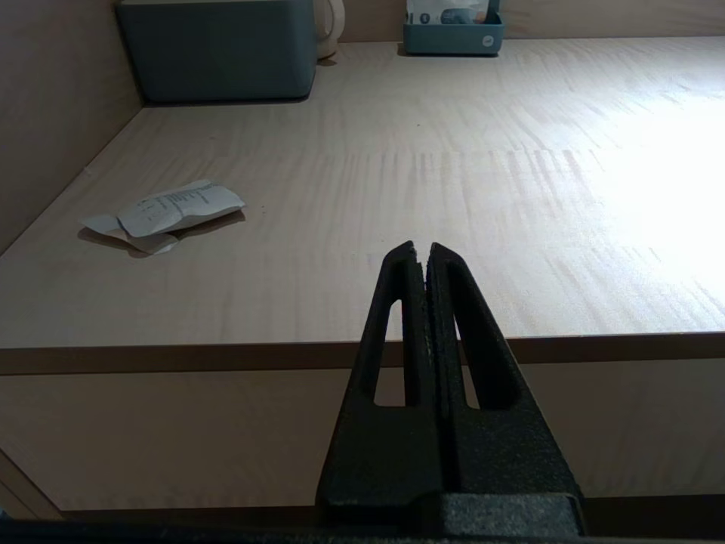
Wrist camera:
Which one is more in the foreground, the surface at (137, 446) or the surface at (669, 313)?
The surface at (669, 313).
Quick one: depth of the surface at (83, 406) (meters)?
0.243m.
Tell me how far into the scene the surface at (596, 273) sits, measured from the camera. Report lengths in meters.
0.249m.
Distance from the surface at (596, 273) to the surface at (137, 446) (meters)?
0.259m.
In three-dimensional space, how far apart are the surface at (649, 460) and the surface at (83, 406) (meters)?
0.306m.
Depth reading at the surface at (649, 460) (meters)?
0.271m.
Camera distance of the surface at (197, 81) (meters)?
0.417m.
